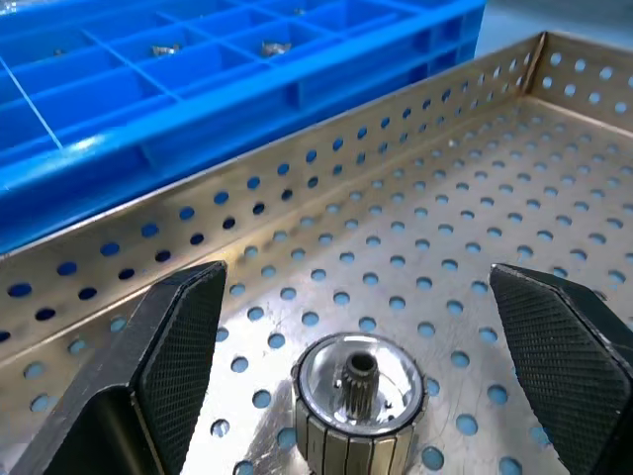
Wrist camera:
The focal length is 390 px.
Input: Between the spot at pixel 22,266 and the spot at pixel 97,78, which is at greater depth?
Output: the spot at pixel 97,78
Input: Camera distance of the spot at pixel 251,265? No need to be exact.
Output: 167 millimetres
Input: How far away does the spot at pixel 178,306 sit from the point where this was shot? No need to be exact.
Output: 72 millimetres
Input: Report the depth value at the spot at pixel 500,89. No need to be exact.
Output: 240 millimetres
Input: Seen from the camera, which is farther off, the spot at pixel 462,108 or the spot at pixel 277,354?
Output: the spot at pixel 462,108
